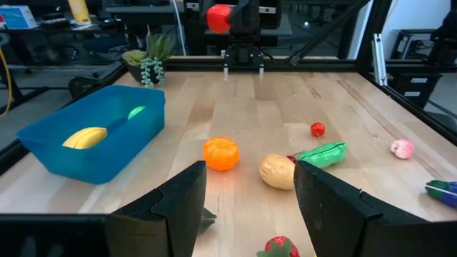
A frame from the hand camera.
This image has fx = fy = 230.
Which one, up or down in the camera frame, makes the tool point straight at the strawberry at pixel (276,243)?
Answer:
Move the hand down.
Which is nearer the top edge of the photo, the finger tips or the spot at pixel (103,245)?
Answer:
The finger tips are closer to the top edge than the spot at pixel (103,245).
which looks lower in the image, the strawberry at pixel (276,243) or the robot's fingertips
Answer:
The strawberry at pixel (276,243) is lower in the image.
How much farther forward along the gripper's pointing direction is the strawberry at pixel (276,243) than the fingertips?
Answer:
I'd say 6.8 cm.
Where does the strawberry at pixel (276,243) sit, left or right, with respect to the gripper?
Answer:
The strawberry at pixel (276,243)? right.
